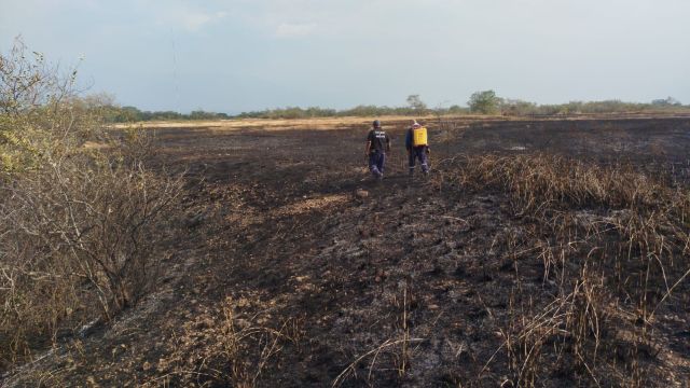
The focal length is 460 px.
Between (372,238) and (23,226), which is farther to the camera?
(372,238)

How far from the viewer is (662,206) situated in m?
7.67

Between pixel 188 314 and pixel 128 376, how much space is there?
140 centimetres

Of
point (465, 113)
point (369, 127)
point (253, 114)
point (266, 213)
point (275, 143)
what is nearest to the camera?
point (266, 213)

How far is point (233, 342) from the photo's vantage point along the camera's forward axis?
18.3ft

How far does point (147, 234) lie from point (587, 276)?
7.26 meters

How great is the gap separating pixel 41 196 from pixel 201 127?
112ft

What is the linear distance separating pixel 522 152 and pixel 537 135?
7131mm

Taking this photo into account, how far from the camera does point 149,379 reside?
551 centimetres

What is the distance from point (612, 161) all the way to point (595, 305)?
459 inches

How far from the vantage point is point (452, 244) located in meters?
7.57

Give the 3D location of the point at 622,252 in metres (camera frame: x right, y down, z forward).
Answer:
(3.95, 0.84, 6.61)

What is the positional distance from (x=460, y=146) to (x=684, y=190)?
12656 mm

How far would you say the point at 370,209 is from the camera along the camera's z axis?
10.0 m

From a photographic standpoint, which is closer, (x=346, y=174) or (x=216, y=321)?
(x=216, y=321)

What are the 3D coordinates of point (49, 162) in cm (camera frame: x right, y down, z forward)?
(-424, -46, 666)

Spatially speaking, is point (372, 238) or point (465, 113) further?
point (465, 113)

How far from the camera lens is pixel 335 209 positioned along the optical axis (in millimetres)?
10547

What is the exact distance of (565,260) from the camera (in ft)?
21.1

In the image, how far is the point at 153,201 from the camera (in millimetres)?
8070

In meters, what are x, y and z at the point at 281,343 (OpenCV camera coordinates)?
(-0.78, 1.85, 5.76)

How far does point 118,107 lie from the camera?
15570 mm

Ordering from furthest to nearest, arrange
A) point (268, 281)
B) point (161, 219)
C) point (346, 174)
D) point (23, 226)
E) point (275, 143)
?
point (275, 143) > point (346, 174) > point (161, 219) > point (268, 281) > point (23, 226)
